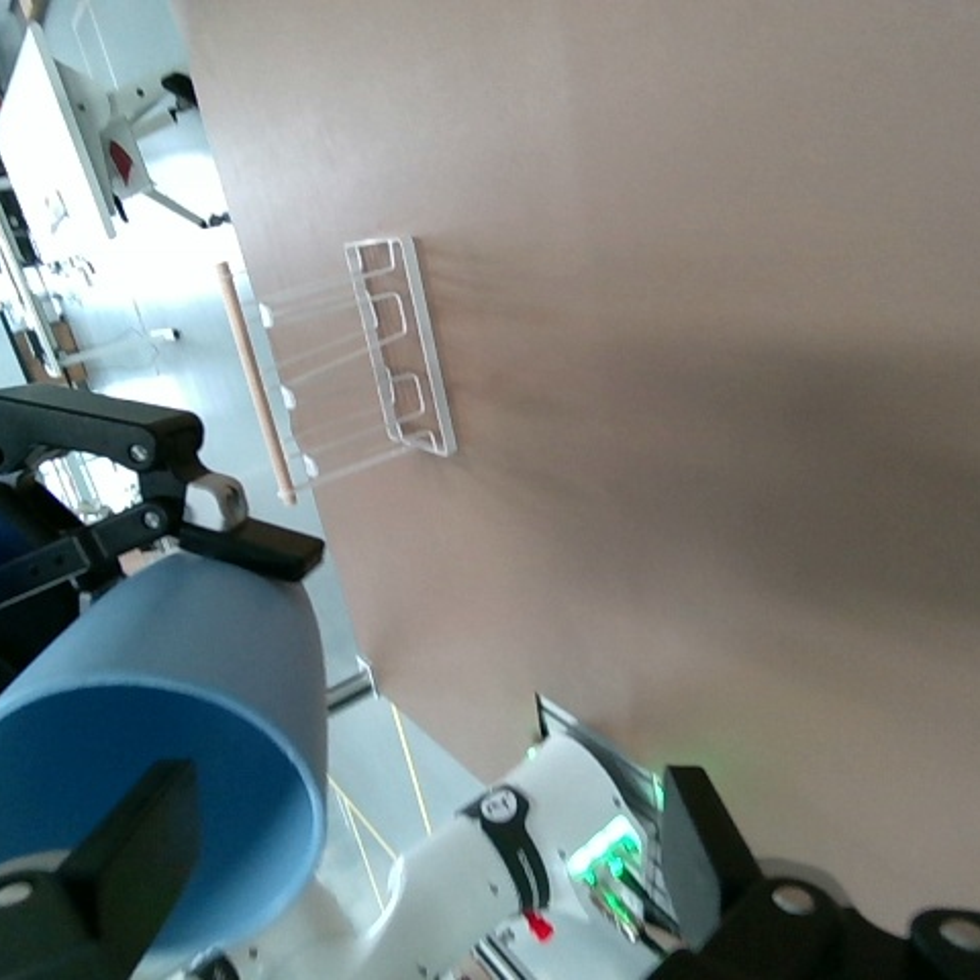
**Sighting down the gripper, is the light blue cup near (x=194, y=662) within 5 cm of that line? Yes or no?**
no

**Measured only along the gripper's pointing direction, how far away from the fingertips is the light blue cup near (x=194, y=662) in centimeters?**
2.9 cm

